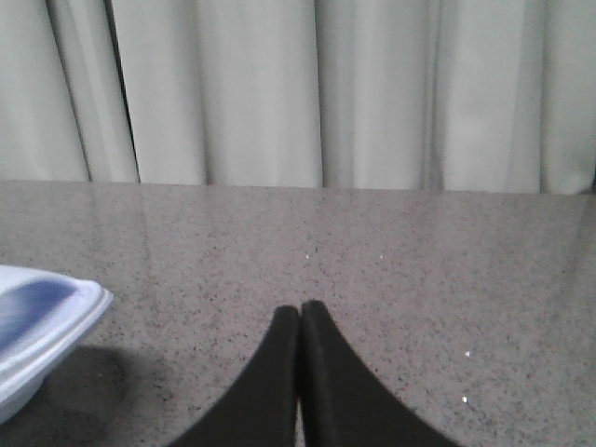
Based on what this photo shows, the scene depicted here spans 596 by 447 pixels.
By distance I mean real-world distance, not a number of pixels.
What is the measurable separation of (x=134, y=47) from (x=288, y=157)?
0.24 metres

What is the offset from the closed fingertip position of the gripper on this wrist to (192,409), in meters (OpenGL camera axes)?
(-0.066, -0.086, -0.159)

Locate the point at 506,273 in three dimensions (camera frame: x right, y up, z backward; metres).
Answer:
(0.187, -0.054, -0.419)

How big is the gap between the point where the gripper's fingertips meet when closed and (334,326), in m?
0.02

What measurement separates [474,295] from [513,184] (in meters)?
0.29

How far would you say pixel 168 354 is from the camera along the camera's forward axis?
1.055 feet

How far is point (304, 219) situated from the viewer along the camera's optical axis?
533 mm

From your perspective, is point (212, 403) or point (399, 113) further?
point (399, 113)

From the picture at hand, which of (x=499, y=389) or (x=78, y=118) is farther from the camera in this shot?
(x=78, y=118)

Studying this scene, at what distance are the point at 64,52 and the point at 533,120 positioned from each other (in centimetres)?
61.8

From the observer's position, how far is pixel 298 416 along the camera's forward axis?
0.702ft

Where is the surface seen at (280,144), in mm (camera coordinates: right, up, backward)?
(-28, 94, -621)

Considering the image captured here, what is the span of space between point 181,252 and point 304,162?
23.3 cm

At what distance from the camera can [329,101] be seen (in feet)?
2.00

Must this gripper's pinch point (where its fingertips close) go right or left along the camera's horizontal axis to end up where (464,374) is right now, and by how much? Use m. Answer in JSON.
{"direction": "right", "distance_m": 0.106}

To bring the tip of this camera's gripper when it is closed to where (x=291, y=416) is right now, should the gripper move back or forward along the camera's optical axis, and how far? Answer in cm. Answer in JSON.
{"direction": "back", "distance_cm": 4.9}

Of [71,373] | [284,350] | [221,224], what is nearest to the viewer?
[284,350]

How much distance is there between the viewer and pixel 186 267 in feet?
1.42

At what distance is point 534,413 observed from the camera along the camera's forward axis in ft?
0.89

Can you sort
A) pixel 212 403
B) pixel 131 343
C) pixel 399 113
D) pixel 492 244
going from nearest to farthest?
1. pixel 212 403
2. pixel 131 343
3. pixel 492 244
4. pixel 399 113

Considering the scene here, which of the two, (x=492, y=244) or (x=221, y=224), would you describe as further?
(x=221, y=224)

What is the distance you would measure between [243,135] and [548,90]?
0.40m

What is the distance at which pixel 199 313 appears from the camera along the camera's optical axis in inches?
14.35

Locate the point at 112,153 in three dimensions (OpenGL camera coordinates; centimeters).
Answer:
(-26.8, 8.6, -65.1)

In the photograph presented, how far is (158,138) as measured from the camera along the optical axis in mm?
629

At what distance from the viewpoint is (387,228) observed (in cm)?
51.0

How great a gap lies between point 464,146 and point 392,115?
0.343ft
